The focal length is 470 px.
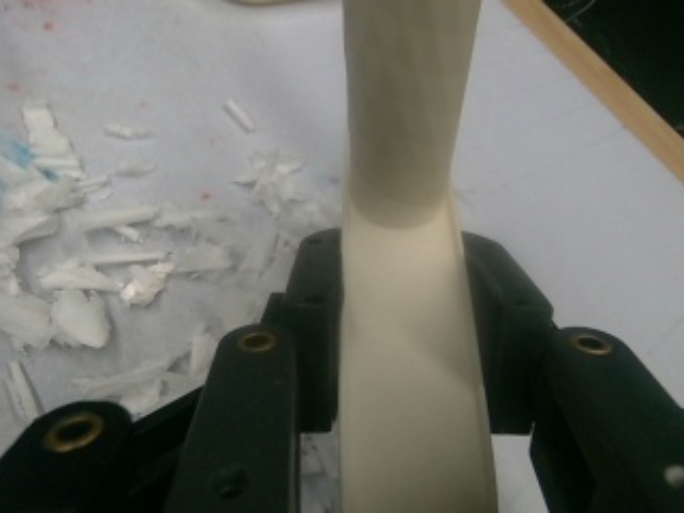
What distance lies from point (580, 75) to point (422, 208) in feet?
1.24

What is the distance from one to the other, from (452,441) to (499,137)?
26.1 centimetres

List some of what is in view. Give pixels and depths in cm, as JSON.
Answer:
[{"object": "handle", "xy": [411, 321], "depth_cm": 8.5}]

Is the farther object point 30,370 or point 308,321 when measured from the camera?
point 30,370

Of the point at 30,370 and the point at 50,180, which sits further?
the point at 50,180

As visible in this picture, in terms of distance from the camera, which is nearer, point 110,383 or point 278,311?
point 278,311

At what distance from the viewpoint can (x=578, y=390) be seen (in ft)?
0.20

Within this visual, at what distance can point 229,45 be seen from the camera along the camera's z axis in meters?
0.27

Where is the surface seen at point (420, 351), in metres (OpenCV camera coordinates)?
(0.014, 0.017, 0.081)

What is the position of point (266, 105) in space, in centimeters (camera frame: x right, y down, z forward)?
(-4.0, -8.1, 25.1)

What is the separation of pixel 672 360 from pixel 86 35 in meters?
0.35

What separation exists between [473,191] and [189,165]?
153mm

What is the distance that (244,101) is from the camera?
0.25 metres

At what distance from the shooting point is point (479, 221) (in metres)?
0.25

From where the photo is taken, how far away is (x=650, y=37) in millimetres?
1455

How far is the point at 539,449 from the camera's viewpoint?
0.240 ft

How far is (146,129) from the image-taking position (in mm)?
223

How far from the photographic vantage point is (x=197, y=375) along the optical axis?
17.3 cm
